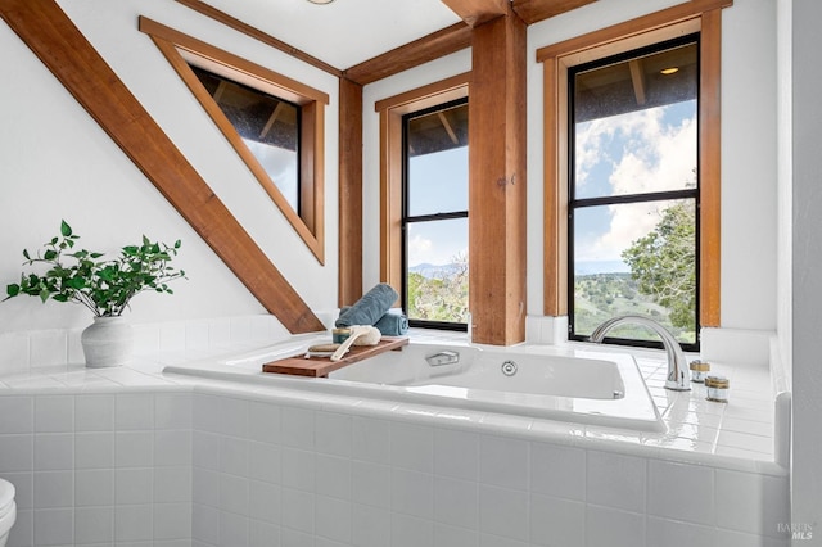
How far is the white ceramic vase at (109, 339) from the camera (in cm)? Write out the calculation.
Opposite edges: (106, 316), (106, 367)
Real size across the line of sight ≈ 19.7 cm
Size in pixels = 367 - 316 = 51 px
Focal length ≈ 430 px
Depth = focal length · real size / size in pixels = 430 · 19.7 / 51 = 166.1 cm
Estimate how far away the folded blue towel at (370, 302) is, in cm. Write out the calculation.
Opposite edges: (337, 327), (392, 286)
Real size across the line of sight ≈ 38.9 cm
Size in pixels = √((392 - 337)² + (327 - 286)²) = 69 px
Depth = focal length · real size / size in pixels = 430 · 38.9 / 69 = 242.4 cm
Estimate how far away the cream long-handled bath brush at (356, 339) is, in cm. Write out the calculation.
Opposite edges: (330, 358), (381, 336)
Real size across the line of sight ≈ 26.2 cm
Size in pixels = √((381 - 330)² + (358 - 336)²) = 56 px
Depth = focal length · real size / size in pixels = 430 · 26.2 / 56 = 201.2 cm
